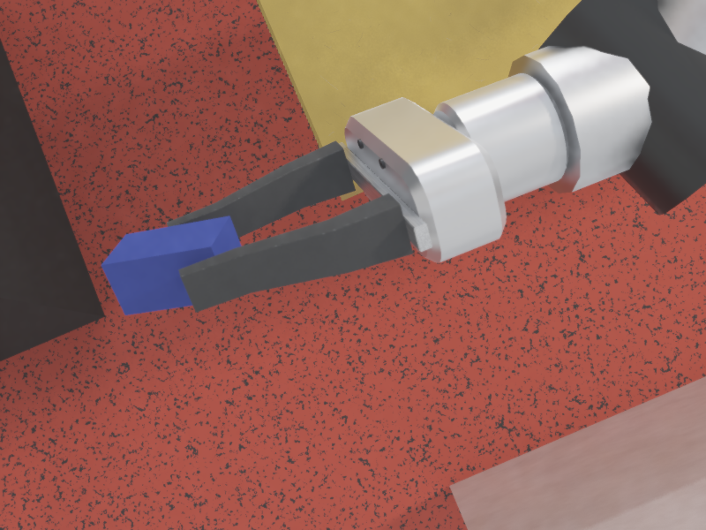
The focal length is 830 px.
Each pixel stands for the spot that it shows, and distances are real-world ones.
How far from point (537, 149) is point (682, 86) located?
7.2 centimetres

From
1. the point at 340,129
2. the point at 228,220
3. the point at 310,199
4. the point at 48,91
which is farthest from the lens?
the point at 48,91

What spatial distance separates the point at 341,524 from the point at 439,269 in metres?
0.427

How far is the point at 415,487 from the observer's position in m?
1.282

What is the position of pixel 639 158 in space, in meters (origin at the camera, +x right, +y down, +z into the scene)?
(0.141, -0.052, 0.406)

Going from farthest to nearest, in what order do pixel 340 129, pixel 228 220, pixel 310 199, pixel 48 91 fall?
1. pixel 48 91
2. pixel 340 129
3. pixel 310 199
4. pixel 228 220

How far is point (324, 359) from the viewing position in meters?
1.315

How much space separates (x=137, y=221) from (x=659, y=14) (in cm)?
109.8

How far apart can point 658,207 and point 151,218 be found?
106.1 cm

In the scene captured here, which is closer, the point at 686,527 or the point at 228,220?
the point at 228,220

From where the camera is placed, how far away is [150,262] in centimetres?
37.4

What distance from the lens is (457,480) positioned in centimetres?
128.0

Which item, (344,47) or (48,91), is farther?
(48,91)

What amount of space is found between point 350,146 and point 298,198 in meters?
0.040

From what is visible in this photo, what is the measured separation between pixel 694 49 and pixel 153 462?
1.122 metres

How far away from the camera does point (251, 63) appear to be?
54.49 inches

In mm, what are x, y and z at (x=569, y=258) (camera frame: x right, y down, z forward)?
(345, -11, 1313)

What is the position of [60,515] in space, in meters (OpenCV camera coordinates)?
(-0.464, 0.396, 1.308)

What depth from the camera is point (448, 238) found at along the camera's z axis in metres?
0.358

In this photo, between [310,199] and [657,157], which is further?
[310,199]

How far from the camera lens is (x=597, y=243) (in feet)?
4.309

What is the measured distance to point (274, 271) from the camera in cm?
36.2

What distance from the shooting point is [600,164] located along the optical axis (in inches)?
15.64
